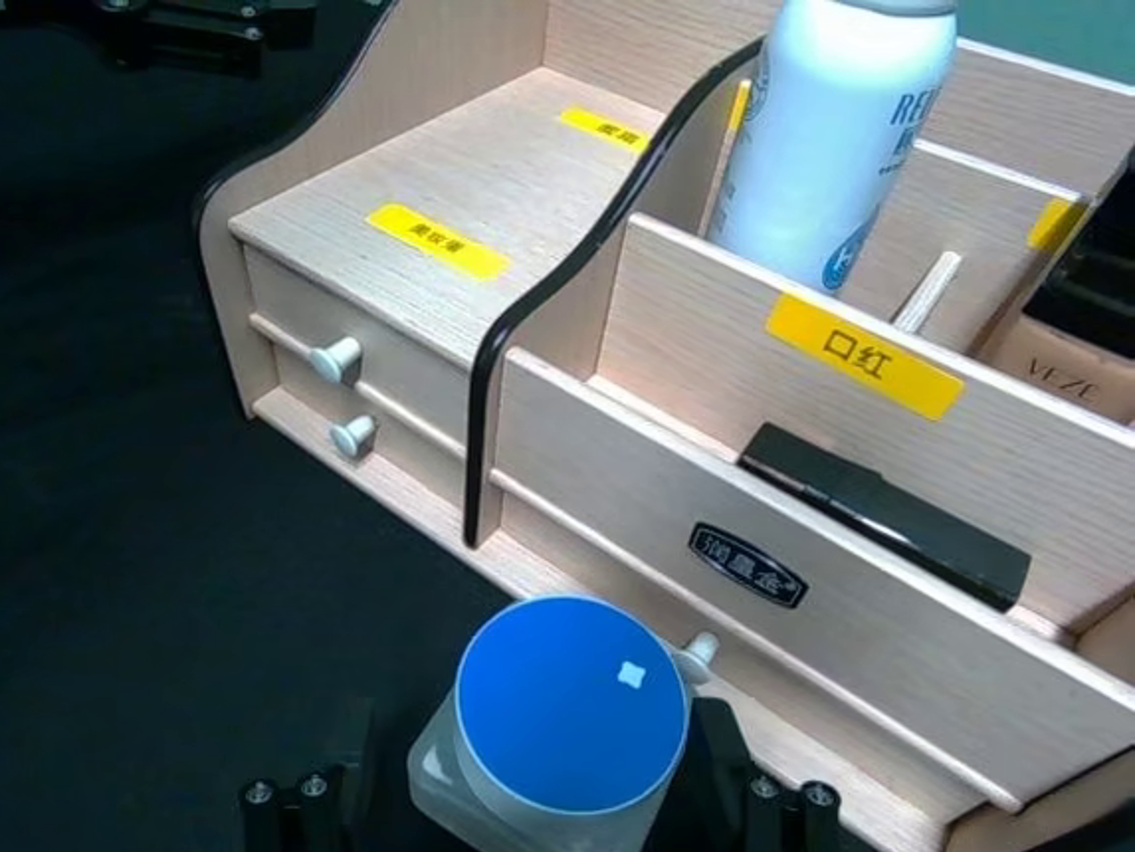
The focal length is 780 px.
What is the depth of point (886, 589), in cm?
16.7
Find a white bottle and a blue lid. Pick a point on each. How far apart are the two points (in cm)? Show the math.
White bottle: at (850, 70), depth ≈ 17.7 cm
Blue lid: at (569, 692), depth ≈ 18.1 cm
Gap across the image ≈ 15.7 cm
Depth gap = 18.1 - 17.7 = 0.4 cm
Total distance = √(gap across the image² + depth gap²) = √(15.7² + 0.4²) = 15.7 cm
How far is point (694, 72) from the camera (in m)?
0.30
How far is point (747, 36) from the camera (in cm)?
27.8
